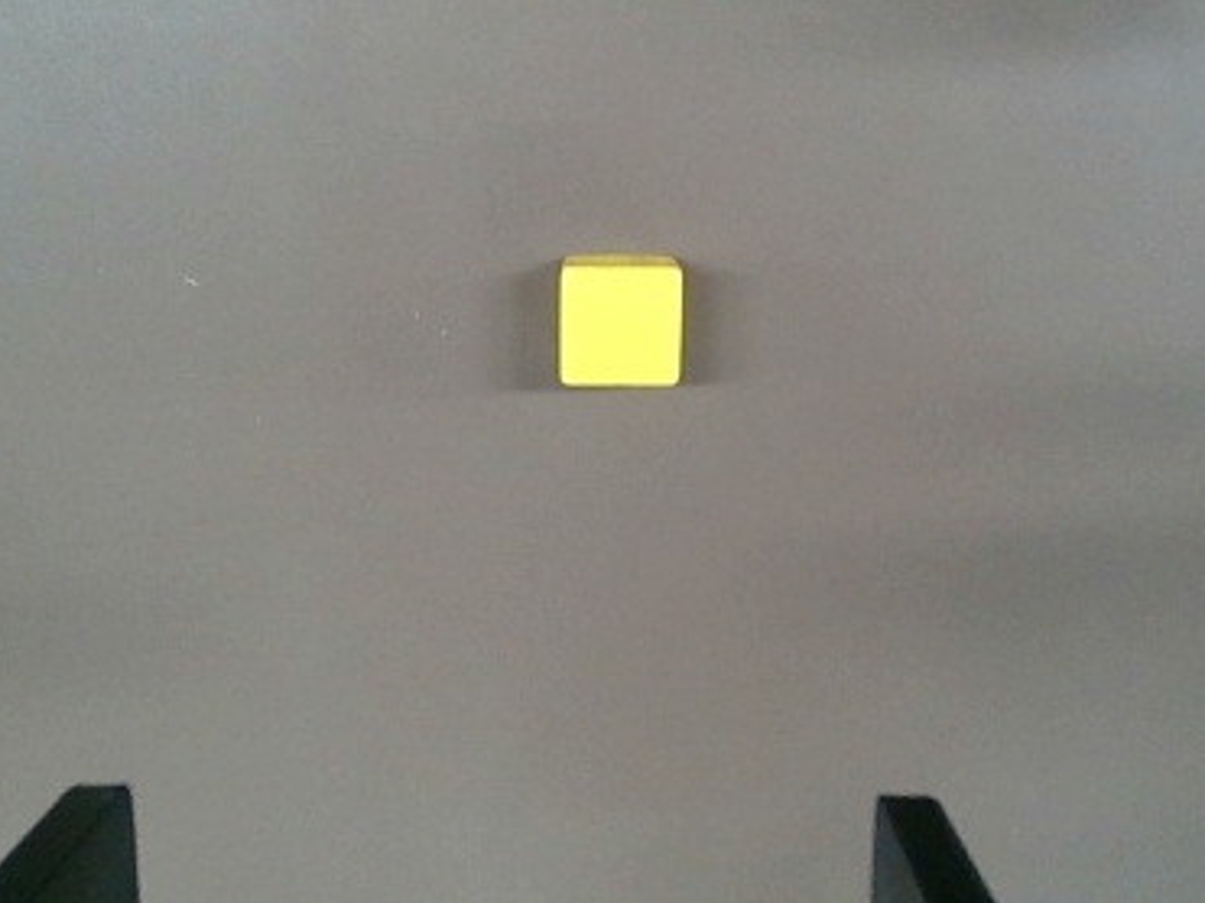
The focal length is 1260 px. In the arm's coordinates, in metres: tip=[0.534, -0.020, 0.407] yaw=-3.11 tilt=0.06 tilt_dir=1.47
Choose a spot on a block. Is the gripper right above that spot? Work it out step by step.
Block: pixel (621, 319)
Where the gripper would land: (570, 364)
Gap right in the image ~ 0.022 m
Gap up in the image ~ 0.018 m
Image right, in the arm's axes = (cos(yaw), sin(yaw)) = (cos(-3.11), sin(-3.11)) = (-1.000, -0.032)
Image up, in the arm's axes = (-sin(yaw), cos(yaw)) = (0.032, -1.000)
Move = gap right * image right + gap up * image up = 0.022 * (-1.000, -0.032) + 0.018 * (0.032, -1.000) = (-0.021, -0.019) m
Goal = tip + move = (0.534, -0.020) + (-0.021, -0.019) = (0.513, -0.039) m
Length of the move = sqrt((-0.021)**2 + (-0.019)**2) = 0.028 m
Lined up (within 0.02 m)? 0.028 >= 0.02, so no
